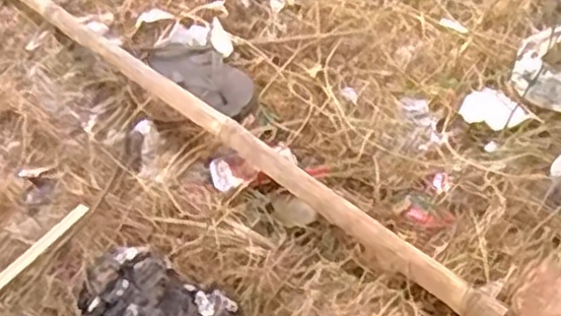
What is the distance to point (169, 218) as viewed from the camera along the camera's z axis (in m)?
1.079

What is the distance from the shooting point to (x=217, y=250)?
3.336 ft

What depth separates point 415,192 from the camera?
1074 millimetres

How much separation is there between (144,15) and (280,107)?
39.6 cm

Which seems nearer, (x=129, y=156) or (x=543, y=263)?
(x=543, y=263)

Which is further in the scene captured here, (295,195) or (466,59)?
(466,59)

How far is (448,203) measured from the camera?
105.2cm

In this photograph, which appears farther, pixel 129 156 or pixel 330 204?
pixel 129 156

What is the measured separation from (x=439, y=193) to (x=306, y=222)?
200 millimetres

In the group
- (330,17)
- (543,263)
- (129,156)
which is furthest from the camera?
(330,17)

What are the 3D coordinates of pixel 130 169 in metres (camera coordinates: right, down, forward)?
(-0.238, 0.017, 1.156)

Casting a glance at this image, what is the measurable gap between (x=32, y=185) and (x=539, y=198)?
2.505 ft

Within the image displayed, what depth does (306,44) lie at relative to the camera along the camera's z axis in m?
1.314

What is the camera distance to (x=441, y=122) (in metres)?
1.163

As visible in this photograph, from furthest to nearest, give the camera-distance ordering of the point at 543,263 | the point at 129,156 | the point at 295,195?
the point at 129,156 > the point at 295,195 > the point at 543,263

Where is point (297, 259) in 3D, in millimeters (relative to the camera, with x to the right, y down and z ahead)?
(23, 136, 979)

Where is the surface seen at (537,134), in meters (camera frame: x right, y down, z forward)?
(0.394, -0.036, 1.108)

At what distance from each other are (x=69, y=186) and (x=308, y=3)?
0.563 metres

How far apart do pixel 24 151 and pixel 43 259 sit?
25.0cm

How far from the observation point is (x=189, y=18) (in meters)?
1.397

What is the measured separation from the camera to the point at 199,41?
135.1cm

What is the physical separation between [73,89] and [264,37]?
354 mm

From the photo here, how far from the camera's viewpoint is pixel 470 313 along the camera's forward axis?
2.892 feet
